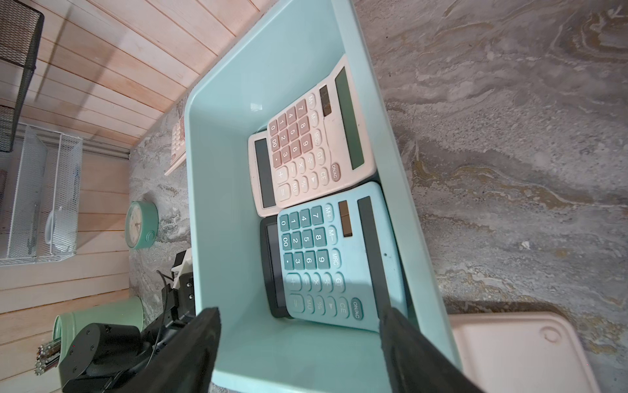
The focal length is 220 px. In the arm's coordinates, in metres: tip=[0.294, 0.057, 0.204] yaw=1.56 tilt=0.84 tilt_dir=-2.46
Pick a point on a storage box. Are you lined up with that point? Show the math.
Storage box: pixel (238, 102)
Spot straight below the gripper: (379, 275)
Offset right in the picture ≈ -0.163 m
Offset up in the picture ≈ 0.186 m
Picture right, in the arm's axes = (cos(yaw), sin(yaw)) = (cos(1.56), sin(1.56)) = (0.011, 1.000)
Picture up, in the arm's axes = (-sin(yaw), cos(yaw)) = (-1.000, 0.011)
Move = offset right × picture right + offset up × picture up = -0.163 × (0.011, 1.000) + 0.186 × (-1.000, 0.011) = (-0.188, -0.161) m
Goal = tip + move = (0.294, 0.057) + (-0.188, -0.161) = (0.106, -0.104) m
Length of the move = √((-0.188)² + (-0.161)²) = 0.248 m
Lined up (within 0.02 m)? 0.248 ≥ 0.02, so no
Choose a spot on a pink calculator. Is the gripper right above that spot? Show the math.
Pink calculator: pixel (305, 142)
Spot straight below the gripper: (379, 275)
Offset right in the picture ≈ -0.082 m
Offset up in the picture ≈ 0.129 m
Picture right, in the arm's axes = (cos(yaw), sin(yaw)) = (cos(1.56), sin(1.56)) = (0.011, 1.000)
Picture up, in the arm's axes = (-sin(yaw), cos(yaw)) = (-1.000, 0.011)
Move = offset right × picture right + offset up × picture up = -0.082 × (0.011, 1.000) + 0.129 × (-1.000, 0.011) = (-0.130, -0.081) m
Goal = tip + move = (0.294, 0.057) + (-0.130, -0.081) = (0.164, -0.024) m
Length of the move = √((-0.130)² + (-0.081)²) = 0.153 m
Lined up (within 0.02 m)? 0.153 ≥ 0.02, so no
